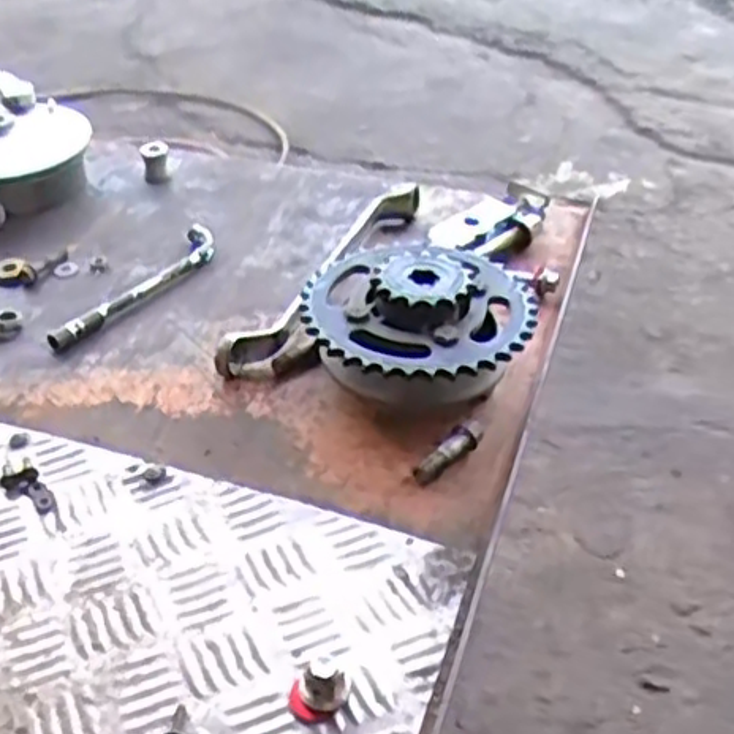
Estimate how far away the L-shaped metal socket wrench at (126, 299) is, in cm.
68.0
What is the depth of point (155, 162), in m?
0.81
